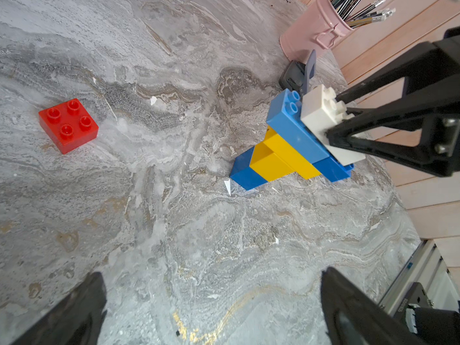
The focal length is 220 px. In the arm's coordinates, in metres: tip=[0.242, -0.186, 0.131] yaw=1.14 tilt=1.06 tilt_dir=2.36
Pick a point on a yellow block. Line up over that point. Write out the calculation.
Yellow block: at (289, 147)
Going straight down, the gripper lands at: (139, 278)
Gap right in the picture ≈ 0.095 m
Gap up in the picture ≈ 0.098 m
Picture right, in the arm's axes = (cos(yaw), sin(yaw)) = (cos(1.14), sin(1.14)) = (0.418, 0.909)
Picture up, in the arm's axes = (-sin(yaw), cos(yaw)) = (-0.909, 0.418)
Move = gap right × picture right + gap up × picture up = 0.095 × (0.418, 0.909) + 0.098 × (-0.909, 0.418) = (-0.049, 0.127) m
New position = tip + move = (0.242, -0.186) + (-0.049, 0.127) = (0.193, -0.059) m
Length of the move = √((-0.049)² + 0.127²) = 0.136 m
Lined up before moving (within 0.02 m)? 0.136 ≥ 0.02, so no
